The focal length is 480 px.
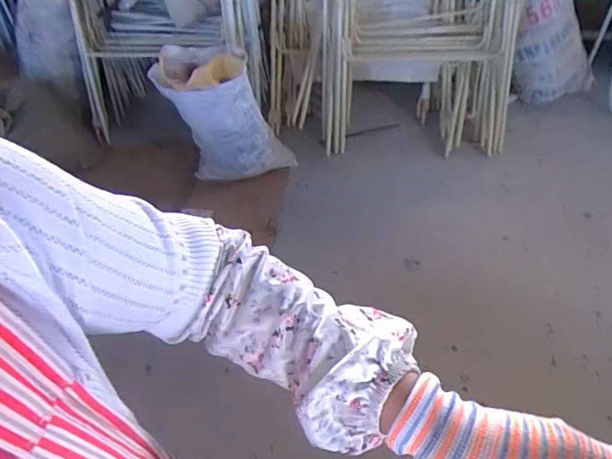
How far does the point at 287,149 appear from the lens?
7.020 feet

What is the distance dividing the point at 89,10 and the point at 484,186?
1907 mm

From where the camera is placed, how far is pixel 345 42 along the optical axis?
206.2cm

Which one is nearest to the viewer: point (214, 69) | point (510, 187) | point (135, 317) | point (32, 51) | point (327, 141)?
point (135, 317)

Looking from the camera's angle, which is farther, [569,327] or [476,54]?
[476,54]

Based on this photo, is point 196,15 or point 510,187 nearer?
point 510,187

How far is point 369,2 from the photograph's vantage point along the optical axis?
219.9 centimetres

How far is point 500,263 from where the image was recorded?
1.772 metres

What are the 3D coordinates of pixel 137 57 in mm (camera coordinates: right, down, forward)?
(-779, -796, 2211)

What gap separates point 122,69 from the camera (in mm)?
2242

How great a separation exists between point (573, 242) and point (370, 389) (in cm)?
177.8

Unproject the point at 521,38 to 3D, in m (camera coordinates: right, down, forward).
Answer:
(0.989, -0.879, 2.196)

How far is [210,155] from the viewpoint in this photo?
6.190 ft

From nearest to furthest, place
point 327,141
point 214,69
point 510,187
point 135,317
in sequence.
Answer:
point 135,317 → point 214,69 → point 510,187 → point 327,141

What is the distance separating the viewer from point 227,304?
1.074 feet

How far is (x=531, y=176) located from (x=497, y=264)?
0.426 m

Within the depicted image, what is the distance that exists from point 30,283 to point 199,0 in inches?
86.49

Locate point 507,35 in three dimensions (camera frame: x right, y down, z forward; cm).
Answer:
(81.8, -78.9, 194.6)

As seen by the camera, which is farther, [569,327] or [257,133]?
[257,133]

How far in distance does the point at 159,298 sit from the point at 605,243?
6.255ft

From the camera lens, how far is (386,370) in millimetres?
286

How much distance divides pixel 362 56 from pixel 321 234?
814 millimetres

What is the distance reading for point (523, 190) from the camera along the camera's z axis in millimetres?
1879
